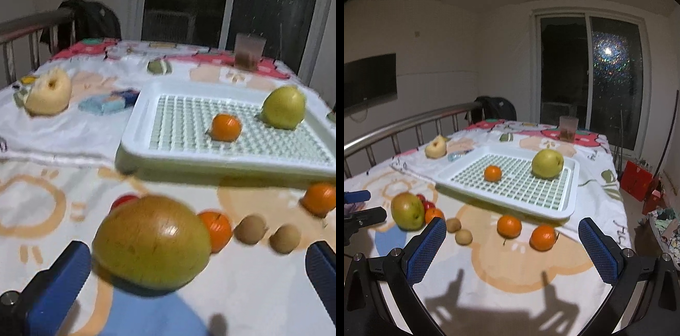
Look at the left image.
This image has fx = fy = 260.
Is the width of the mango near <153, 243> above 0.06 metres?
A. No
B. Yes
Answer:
B
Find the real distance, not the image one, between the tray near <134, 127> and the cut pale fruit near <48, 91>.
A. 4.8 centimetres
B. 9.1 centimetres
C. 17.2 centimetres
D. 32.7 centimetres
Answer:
C
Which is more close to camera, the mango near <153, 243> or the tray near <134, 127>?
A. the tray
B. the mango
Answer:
B
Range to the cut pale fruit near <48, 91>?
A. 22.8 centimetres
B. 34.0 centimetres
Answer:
B
